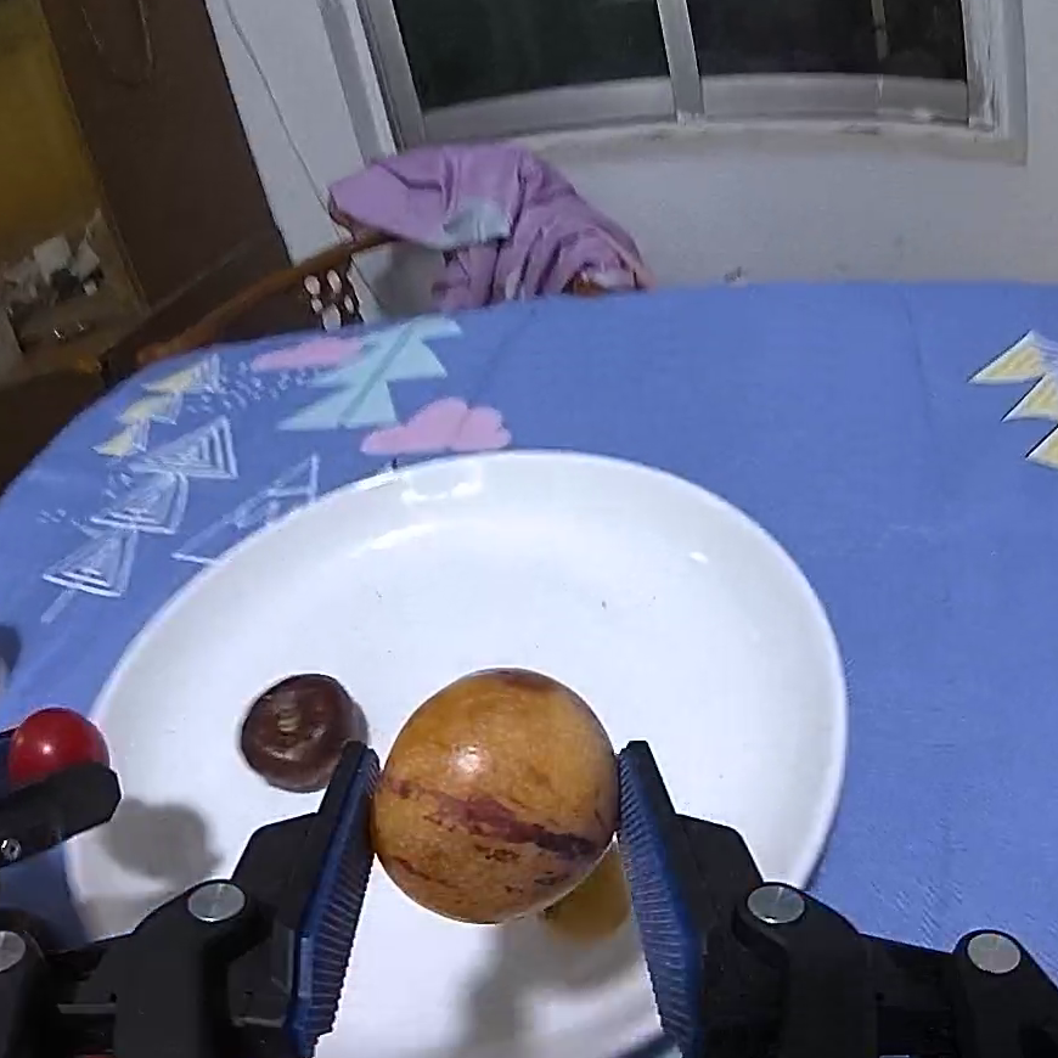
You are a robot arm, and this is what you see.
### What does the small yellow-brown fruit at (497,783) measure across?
3.6cm.

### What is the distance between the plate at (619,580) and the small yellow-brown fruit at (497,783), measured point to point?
19.0cm.

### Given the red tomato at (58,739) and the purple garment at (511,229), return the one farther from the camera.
The purple garment.

